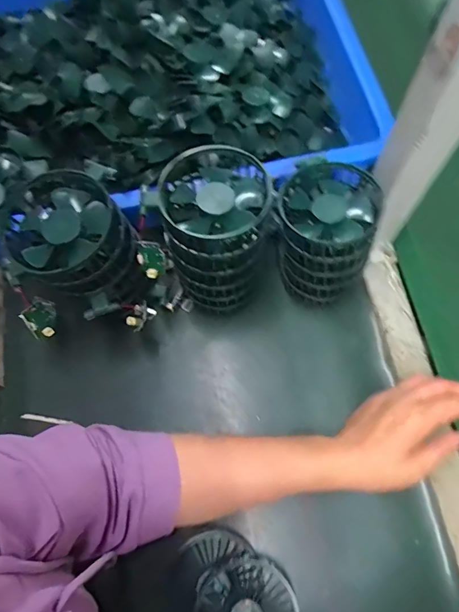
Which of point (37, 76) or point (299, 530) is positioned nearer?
point (299, 530)

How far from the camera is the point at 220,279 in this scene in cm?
37.2

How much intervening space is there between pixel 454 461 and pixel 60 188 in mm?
442

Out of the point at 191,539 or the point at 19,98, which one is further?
the point at 19,98

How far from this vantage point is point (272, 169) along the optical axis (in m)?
0.407

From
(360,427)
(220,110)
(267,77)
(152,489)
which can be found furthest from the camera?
(267,77)

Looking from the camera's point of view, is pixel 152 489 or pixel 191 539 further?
pixel 191 539

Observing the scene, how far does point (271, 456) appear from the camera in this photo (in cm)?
36.3

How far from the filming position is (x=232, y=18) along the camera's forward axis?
1.904ft

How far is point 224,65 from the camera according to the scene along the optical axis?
47.3 cm

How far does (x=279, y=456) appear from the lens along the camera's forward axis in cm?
36.2

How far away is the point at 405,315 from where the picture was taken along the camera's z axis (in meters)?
0.441

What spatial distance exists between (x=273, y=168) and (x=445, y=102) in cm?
16.3

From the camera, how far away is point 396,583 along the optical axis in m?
0.368

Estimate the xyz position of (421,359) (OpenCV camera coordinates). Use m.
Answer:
(0.200, 0.056, 0.423)

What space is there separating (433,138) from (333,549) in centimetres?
37.1

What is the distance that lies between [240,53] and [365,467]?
0.459 m

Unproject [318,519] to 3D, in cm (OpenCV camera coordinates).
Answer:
(8.6, 20.8, 39.4)

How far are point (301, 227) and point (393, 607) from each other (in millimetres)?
354

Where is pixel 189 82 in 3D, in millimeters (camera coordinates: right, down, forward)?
(-43, -245, 465)

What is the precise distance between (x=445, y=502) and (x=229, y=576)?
0.702 feet

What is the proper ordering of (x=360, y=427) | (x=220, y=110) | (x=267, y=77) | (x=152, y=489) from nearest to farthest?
1. (x=152, y=489)
2. (x=360, y=427)
3. (x=220, y=110)
4. (x=267, y=77)

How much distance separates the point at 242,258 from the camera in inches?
14.14
